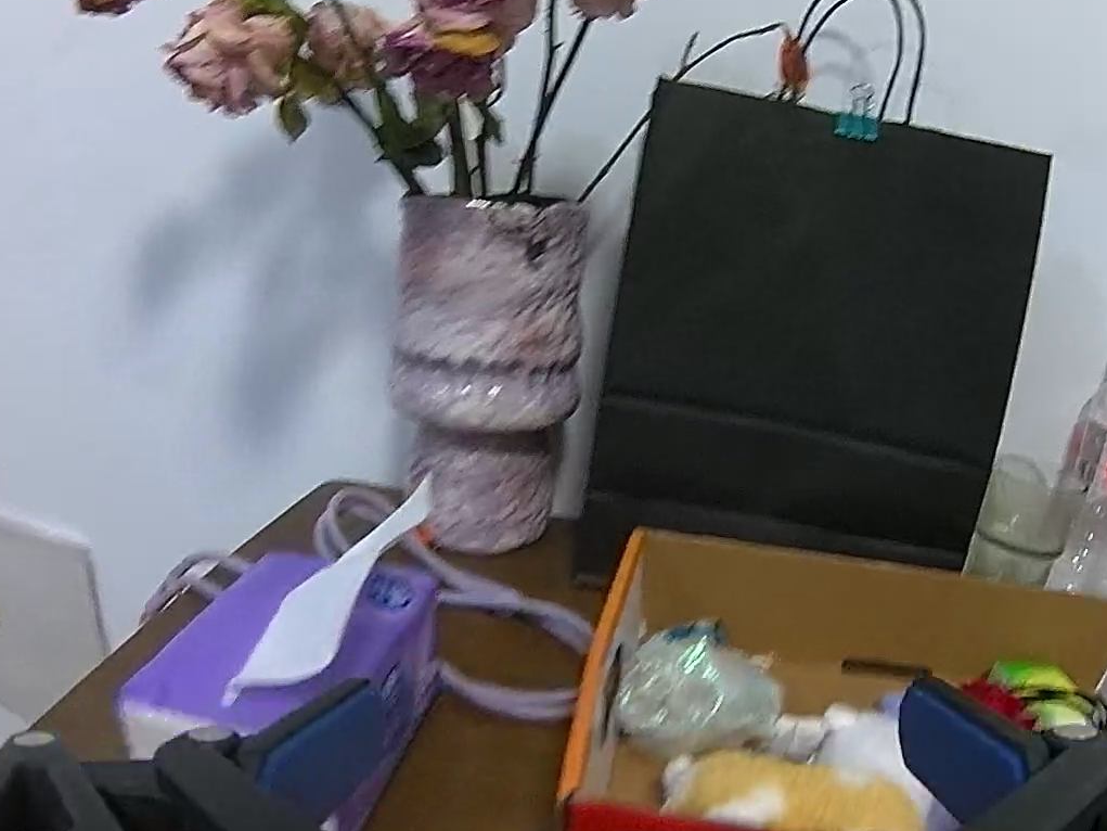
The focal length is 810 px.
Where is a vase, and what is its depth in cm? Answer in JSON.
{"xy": [485, 347], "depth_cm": 49.8}
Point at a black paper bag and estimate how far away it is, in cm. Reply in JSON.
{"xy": [822, 298], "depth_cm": 48.4}
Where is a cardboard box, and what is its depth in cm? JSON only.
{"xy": [846, 631], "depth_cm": 47.8}
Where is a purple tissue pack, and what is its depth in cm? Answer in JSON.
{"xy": [171, 695], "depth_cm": 27.4}
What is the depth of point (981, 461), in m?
0.49
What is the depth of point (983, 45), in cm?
50.2
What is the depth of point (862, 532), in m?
0.52
